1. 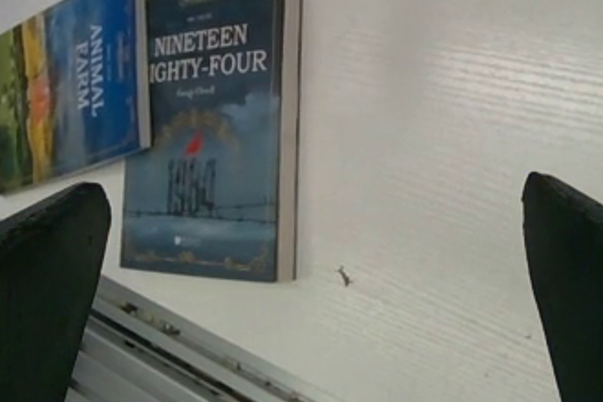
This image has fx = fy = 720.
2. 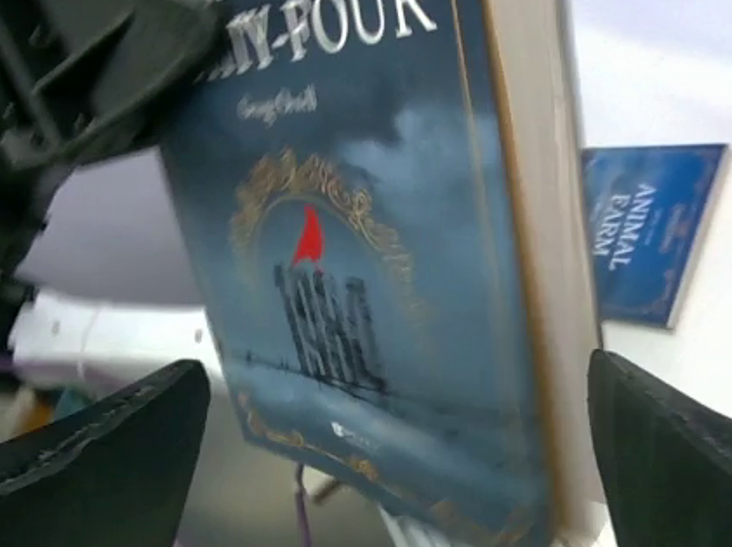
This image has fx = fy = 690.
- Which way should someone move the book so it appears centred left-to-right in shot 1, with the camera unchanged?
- right
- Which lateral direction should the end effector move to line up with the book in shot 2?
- right
